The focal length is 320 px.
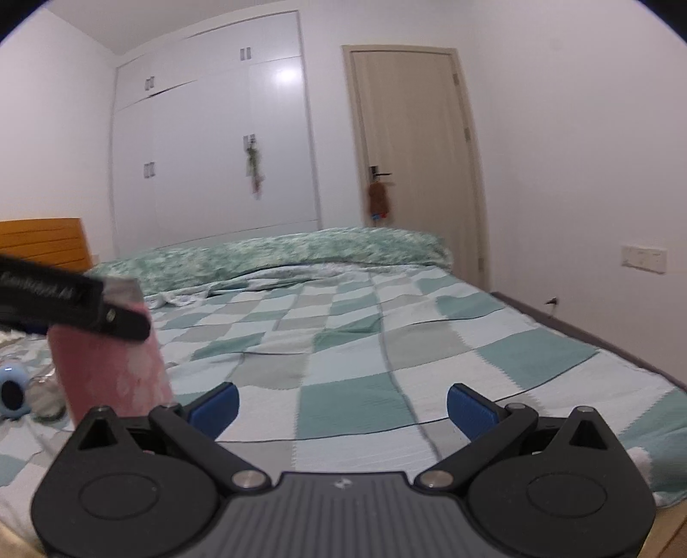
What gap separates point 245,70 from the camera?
187.4 centimetres

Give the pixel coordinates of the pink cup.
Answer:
[112,374]

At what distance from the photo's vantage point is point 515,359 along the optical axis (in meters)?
0.29

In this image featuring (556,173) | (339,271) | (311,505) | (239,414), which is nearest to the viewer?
(311,505)

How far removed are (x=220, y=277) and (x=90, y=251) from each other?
1758 millimetres

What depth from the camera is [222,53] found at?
1819mm

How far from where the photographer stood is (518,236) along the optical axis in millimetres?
1847

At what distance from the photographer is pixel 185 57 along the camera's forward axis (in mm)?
1798

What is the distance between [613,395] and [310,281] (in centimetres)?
85.6

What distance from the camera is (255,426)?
0.27 meters

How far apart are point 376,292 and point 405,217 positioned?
162.5 centimetres

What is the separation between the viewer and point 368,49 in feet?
6.12

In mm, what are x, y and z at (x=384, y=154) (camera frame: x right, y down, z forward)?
(285, -1105, 2080)

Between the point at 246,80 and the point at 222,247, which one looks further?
the point at 246,80

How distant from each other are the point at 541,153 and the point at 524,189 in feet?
0.96

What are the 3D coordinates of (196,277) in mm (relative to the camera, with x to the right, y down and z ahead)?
(-528, -117, 1053)

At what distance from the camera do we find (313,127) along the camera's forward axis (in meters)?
2.02

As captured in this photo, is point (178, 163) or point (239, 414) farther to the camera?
point (178, 163)
